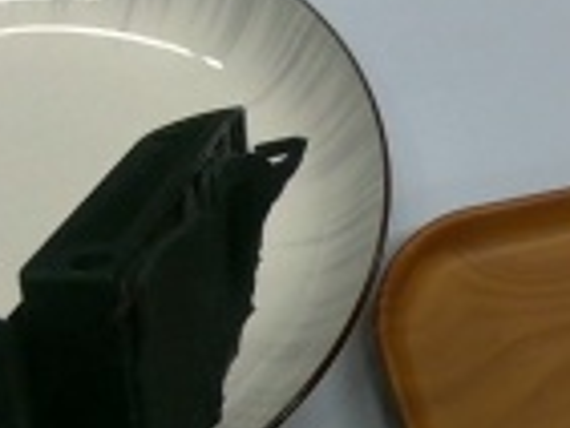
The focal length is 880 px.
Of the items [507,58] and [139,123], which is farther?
[507,58]

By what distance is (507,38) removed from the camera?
0.278 m

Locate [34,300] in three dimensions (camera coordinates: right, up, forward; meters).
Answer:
(-0.019, -0.007, 0.073)

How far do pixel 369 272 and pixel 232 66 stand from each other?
8.6 centimetres

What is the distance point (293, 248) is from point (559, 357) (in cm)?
7.2

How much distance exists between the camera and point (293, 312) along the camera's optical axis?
0.683 feet

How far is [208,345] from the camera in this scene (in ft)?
0.290

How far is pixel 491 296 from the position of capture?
0.732ft

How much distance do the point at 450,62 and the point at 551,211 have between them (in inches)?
2.58

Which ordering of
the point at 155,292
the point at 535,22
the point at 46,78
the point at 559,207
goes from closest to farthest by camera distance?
the point at 155,292, the point at 559,207, the point at 46,78, the point at 535,22

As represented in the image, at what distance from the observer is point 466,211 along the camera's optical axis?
0.225m

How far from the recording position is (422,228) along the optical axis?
222 mm

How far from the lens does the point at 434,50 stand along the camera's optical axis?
274mm

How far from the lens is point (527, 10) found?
285 millimetres

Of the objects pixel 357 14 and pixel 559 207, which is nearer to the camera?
pixel 559 207

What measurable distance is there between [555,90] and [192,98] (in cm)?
11.1

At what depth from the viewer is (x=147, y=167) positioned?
0.294 ft

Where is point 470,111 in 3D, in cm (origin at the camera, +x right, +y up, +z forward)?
(5.7, 3.1, 26.0)

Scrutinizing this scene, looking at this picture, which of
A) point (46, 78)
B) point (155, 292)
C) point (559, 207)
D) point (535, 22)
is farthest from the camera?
point (535, 22)

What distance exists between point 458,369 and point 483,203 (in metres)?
0.051

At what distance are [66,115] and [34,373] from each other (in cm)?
18.4

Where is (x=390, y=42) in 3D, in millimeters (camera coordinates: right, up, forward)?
(34, 55, 275)

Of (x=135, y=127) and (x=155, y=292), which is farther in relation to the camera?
(x=135, y=127)
